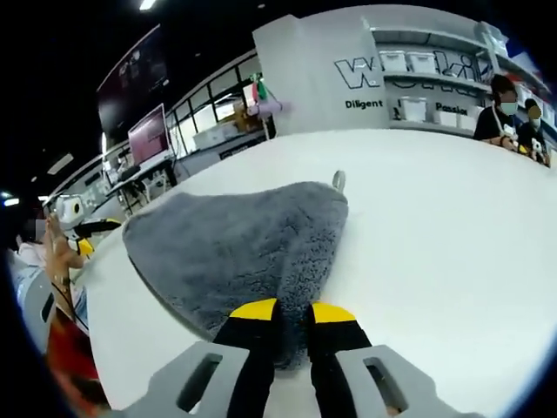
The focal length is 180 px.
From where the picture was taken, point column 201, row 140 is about 220.8 cm away.
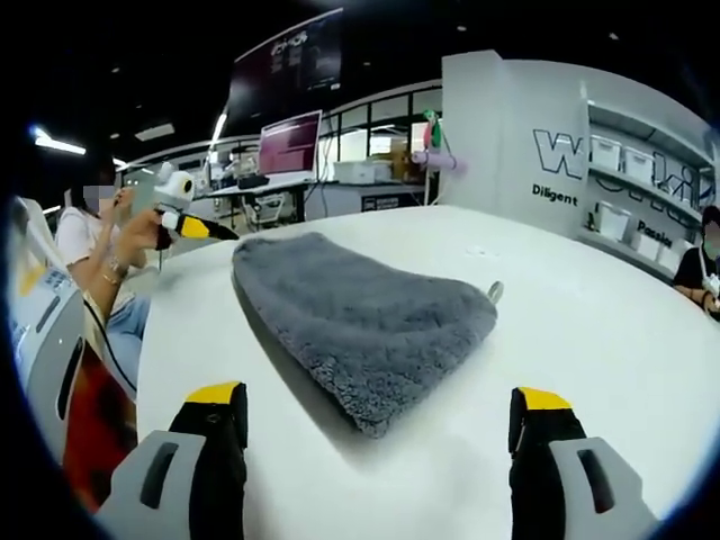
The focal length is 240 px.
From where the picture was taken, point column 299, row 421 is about 14.1 cm away.
